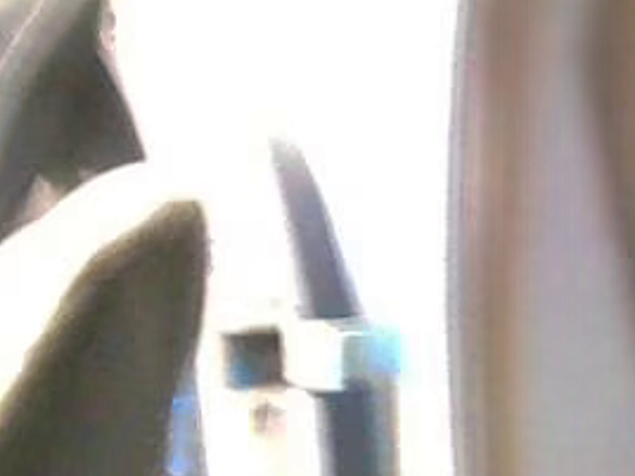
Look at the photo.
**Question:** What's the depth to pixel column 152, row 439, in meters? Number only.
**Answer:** 0.087

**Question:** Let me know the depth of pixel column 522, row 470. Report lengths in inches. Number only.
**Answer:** 9.5

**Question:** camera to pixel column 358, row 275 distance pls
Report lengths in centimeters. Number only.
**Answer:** 26.6

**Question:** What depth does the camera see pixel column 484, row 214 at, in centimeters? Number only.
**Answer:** 24.4

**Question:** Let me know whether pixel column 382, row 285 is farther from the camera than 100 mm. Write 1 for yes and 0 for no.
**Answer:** 1

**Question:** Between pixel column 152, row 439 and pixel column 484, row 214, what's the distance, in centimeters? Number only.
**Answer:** 16.9

